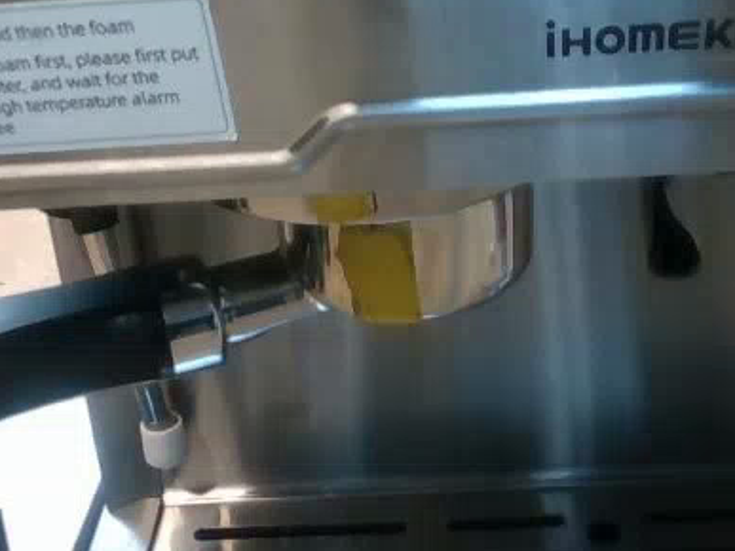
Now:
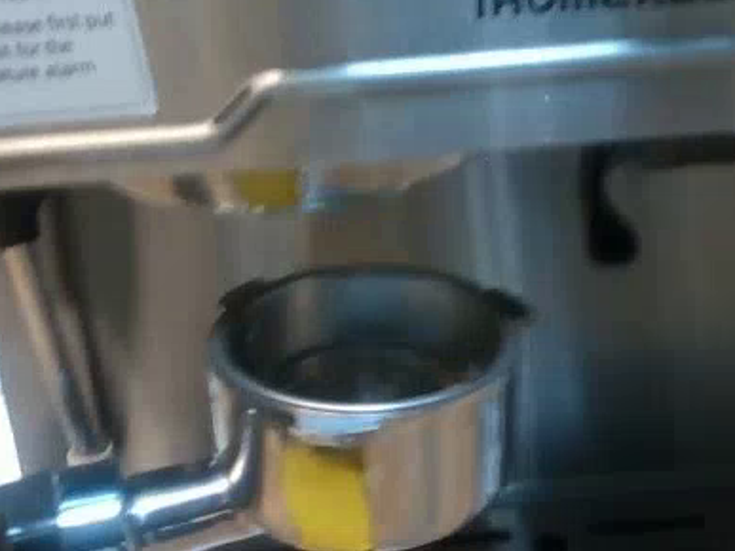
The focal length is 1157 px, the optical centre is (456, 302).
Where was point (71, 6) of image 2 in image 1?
[157, 41]
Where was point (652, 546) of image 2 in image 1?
[703, 538]
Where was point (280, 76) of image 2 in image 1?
[354, 110]
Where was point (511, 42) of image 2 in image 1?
[580, 81]
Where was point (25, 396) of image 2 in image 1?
hidden
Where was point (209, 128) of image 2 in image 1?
[286, 154]
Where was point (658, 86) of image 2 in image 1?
[722, 125]
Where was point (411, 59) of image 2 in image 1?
[480, 96]
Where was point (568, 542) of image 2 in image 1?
[621, 530]
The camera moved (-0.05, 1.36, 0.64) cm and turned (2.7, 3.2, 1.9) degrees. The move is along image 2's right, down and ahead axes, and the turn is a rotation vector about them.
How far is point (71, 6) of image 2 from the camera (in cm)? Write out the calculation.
In image 1: (157, 41)
Lens distortion: small
Corrected for the turn = (157, 41) rotated by (-2.7, -3.2, -1.9) degrees = (82, 105)
Shift in y = 105 - 6 = 99 px
Pixels from centre = 105 - 302 = -197 px
Depth = (focal length · move down - pixels from centre · move ahead) / shift = (1157 · 1.36 - (-197) · 0.64) / 99 = (1573.52 - (-126.08)) / 99 = 1699.6 / 99 = 17.2 cm
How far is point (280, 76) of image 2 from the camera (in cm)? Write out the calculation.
In image 1: (354, 110)
Lens distortion: small
Corrected for the turn = (354, 110) rotated by (-2.7, -3.2, -1.9) degrees = (284, 169)
Shift in y = 169 - 76 = 93 px
Pixels from centre = 169 - 302 = -133 px
Depth = (focal length · move down - pixels from centre · move ahead) / shift = (1157 · 1.36 - (-133) · 0.64) / 93 = (1573.52 - (-85.12)) / 93 = 1658.64 / 93 = 17.8 cm
